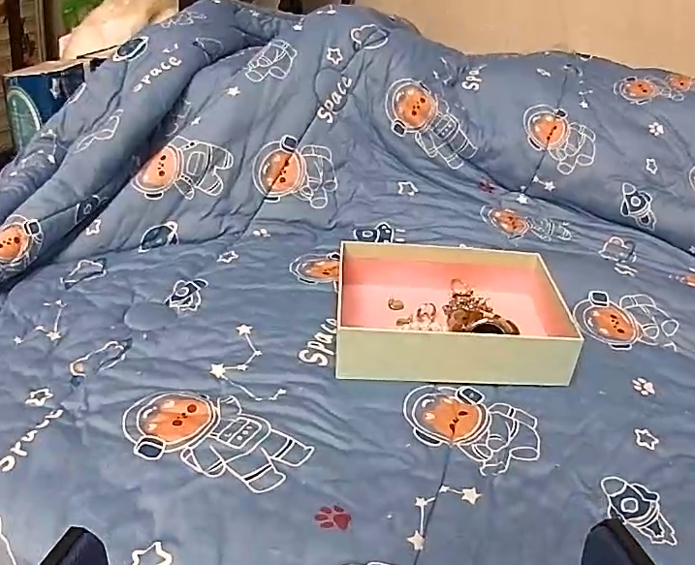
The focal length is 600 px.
How far away does the box near [451, 364] sit from the point where this was shot (cm)? Roughly is fine. Digits only.
Answer: 46
Given 29 centimetres, is the jewelry near [460, 316] nearer the camera than that?
Answer: No
depth of the blanket near [446, 461]
Use cm. Roughly is fine. Digits only.
Answer: 39
